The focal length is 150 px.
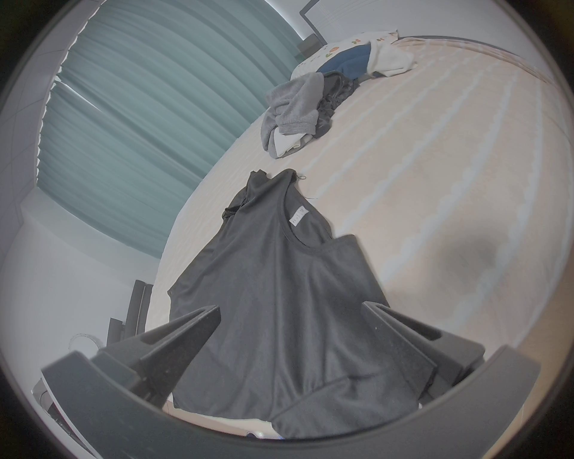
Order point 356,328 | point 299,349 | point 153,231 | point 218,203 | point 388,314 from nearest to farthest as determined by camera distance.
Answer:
point 388,314 < point 356,328 < point 299,349 < point 218,203 < point 153,231

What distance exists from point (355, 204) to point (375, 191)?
1.21 inches

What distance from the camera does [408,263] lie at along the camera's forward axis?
0.12 meters

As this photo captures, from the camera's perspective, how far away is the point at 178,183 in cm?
146.0

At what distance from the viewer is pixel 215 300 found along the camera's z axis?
0.28 metres

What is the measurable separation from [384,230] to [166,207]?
2.15 m

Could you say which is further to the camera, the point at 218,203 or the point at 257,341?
the point at 218,203

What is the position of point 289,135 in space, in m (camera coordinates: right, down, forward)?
(0.007, -0.213, 0.315)

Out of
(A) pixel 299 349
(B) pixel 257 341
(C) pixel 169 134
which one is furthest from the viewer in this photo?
(C) pixel 169 134

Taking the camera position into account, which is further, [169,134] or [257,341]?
[169,134]

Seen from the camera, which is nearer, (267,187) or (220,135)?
(267,187)

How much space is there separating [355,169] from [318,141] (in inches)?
5.81

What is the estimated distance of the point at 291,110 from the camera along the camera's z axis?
0.28 meters

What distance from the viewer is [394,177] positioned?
0.16 metres

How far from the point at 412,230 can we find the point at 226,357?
1.009ft

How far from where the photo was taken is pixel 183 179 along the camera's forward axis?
1.44 metres

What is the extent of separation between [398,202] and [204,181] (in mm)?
1316

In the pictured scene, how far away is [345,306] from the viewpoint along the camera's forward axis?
135 mm

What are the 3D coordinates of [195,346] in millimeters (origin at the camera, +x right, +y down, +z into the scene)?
(-47, 60, 61)

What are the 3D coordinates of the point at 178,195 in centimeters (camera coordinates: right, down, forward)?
(-125.7, -39.4, 155.0)

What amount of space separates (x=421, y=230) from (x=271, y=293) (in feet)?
0.63

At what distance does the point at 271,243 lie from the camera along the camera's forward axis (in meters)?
0.24

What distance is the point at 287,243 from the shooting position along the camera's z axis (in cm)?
22.3
